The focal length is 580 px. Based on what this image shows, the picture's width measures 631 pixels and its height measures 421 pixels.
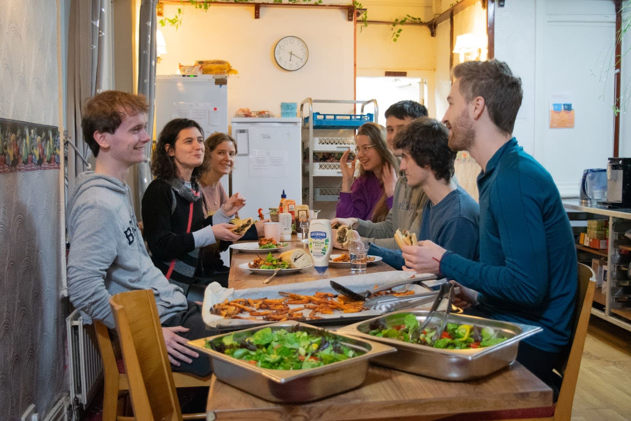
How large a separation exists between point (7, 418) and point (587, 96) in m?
5.68

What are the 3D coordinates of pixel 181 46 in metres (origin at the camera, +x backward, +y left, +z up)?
(-6.74, 1.56, 1.92)

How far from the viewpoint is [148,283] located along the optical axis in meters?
2.04

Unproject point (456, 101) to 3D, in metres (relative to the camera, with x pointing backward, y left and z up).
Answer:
(-1.70, -0.41, 0.32)

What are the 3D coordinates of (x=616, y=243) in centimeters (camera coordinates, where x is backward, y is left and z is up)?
(-404, -210, -23)

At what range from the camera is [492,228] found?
5.21 feet

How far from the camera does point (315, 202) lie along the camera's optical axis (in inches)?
276

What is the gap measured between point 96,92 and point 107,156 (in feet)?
4.31

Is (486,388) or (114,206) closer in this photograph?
(486,388)

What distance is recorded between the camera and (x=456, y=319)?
4.03ft

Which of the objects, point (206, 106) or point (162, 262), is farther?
point (206, 106)

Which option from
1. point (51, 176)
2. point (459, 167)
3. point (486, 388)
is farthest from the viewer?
point (459, 167)

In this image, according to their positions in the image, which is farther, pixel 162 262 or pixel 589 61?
pixel 589 61

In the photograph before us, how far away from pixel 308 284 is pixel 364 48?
6.51 meters

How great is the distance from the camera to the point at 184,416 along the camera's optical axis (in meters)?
1.90

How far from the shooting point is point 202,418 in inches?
81.0

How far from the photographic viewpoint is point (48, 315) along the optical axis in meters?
2.43

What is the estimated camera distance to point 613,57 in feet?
18.8

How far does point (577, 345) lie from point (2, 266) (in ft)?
5.76

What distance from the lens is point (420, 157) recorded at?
2207 mm

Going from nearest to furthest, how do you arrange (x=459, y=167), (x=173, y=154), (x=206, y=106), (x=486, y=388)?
(x=486, y=388)
(x=173, y=154)
(x=206, y=106)
(x=459, y=167)

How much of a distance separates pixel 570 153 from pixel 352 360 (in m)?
5.51

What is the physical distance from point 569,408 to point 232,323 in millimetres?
817
